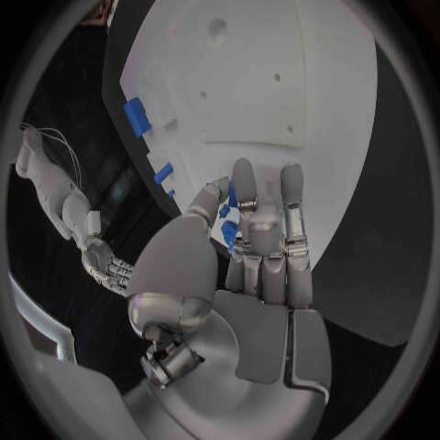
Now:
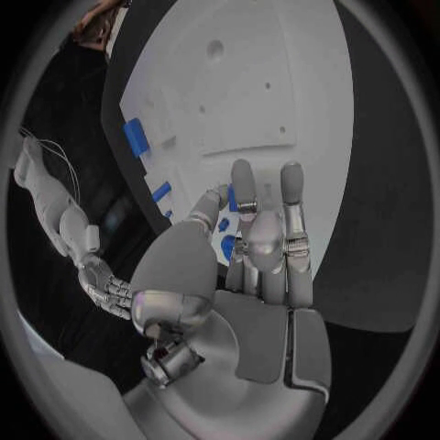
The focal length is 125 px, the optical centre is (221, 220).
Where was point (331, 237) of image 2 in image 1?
[330, 243]
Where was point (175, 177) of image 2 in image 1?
[178, 159]
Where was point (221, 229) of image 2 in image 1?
[221, 216]
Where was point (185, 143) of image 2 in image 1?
[187, 127]
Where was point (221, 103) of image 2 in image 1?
[224, 90]
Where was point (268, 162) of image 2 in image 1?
[272, 160]
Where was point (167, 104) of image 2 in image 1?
[168, 86]
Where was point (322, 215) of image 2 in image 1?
[323, 222]
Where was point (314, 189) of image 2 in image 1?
[318, 195]
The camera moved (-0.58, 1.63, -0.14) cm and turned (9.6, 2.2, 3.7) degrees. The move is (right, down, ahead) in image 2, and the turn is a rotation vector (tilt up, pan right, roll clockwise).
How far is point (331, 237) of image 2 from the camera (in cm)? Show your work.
Same point in image 1: (330, 243)
Lens distortion: too large to triangulate
Depth ≈ 11.6 cm
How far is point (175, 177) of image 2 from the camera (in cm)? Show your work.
Same point in image 1: (178, 159)
Lens distortion: too large to triangulate
Depth ≈ 19.9 cm
